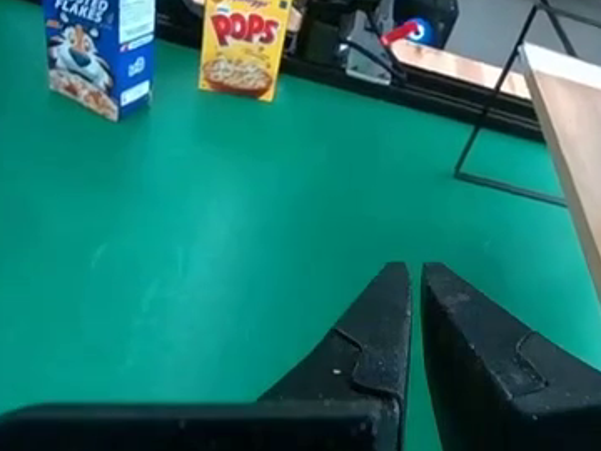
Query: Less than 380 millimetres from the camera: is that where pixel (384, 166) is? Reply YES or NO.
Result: NO
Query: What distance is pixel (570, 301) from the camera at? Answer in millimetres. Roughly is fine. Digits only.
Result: 429
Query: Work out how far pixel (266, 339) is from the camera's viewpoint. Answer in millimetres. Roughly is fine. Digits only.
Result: 355
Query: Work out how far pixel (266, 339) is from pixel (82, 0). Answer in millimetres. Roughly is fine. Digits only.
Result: 286
